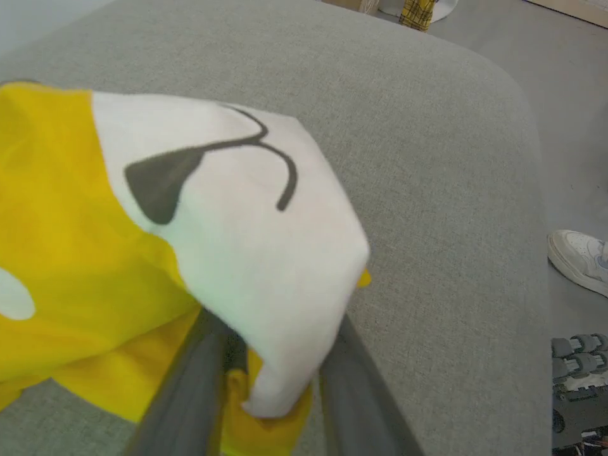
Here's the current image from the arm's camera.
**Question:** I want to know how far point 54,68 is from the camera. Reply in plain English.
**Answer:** In this image, the depth of point 54,68 is roughly 9.2 in.

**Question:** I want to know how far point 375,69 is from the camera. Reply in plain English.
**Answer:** In this image, the depth of point 375,69 is roughly 11.7 in.

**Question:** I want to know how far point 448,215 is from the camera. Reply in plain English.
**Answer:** In this image, the depth of point 448,215 is roughly 8.2 in.

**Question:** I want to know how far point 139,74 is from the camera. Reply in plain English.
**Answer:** In this image, the depth of point 139,74 is roughly 9.3 in.

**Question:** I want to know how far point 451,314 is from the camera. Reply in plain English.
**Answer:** In this image, the depth of point 451,314 is roughly 6.7 in.

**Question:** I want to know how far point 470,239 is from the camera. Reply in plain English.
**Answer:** In this image, the depth of point 470,239 is roughly 8.0 in.

